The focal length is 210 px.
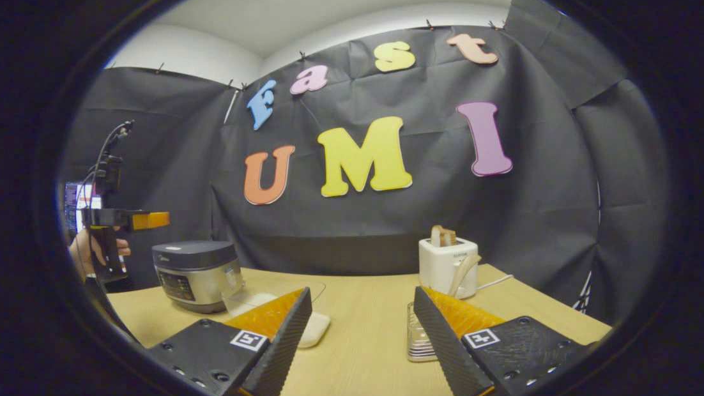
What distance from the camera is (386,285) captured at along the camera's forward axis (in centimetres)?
61.2

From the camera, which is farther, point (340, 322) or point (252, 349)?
point (340, 322)

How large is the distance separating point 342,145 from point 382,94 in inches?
12.27

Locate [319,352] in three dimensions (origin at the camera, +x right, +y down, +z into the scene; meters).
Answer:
(-0.060, 0.298, 0.265)

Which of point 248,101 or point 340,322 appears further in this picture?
point 248,101

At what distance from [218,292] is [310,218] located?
0.492 metres

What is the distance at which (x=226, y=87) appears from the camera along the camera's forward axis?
1.140 metres

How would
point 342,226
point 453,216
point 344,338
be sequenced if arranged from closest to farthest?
point 344,338 → point 453,216 → point 342,226

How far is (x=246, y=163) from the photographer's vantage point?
3.363 ft

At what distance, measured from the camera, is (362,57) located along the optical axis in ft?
2.817

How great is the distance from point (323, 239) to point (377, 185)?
1.021 ft

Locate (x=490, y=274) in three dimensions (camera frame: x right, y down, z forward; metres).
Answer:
(0.444, 0.267, 0.526)

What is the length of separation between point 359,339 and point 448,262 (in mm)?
277

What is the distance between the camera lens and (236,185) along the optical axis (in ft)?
3.323

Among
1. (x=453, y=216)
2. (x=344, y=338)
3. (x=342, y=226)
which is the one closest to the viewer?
(x=344, y=338)

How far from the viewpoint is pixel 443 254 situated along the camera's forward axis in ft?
1.435

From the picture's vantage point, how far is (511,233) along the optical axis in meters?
0.567

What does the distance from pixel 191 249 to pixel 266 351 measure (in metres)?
0.511

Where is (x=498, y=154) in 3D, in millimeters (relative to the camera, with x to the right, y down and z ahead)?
(497, -180, 582)

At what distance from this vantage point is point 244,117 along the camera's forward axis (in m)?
1.124

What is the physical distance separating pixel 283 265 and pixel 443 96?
3.462 ft

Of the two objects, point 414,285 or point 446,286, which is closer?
point 446,286

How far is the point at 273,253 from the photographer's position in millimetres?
887
